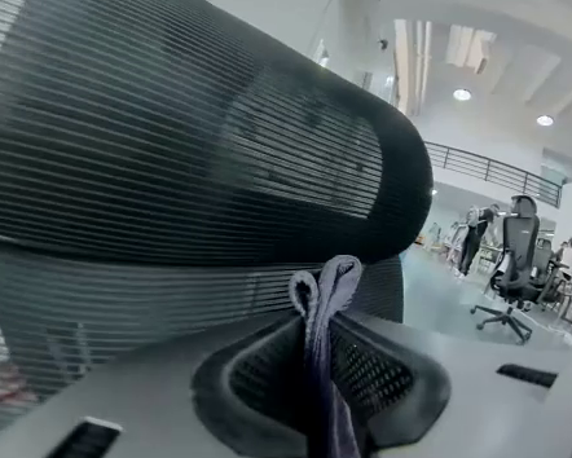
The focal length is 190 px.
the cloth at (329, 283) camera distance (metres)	0.10
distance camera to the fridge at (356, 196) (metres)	Not in this picture
